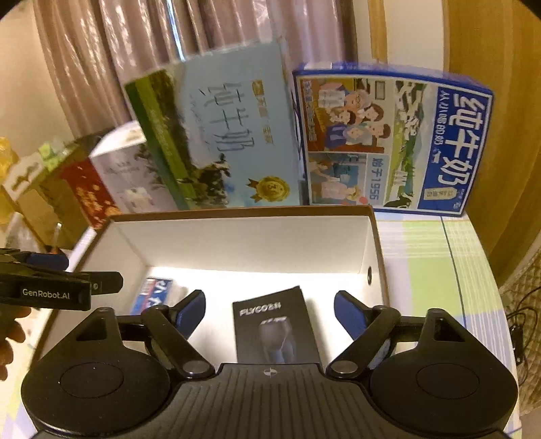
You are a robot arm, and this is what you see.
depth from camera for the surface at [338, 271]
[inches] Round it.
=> 12
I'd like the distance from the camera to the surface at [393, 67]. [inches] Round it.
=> 10
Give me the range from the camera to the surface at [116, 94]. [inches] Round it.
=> 41
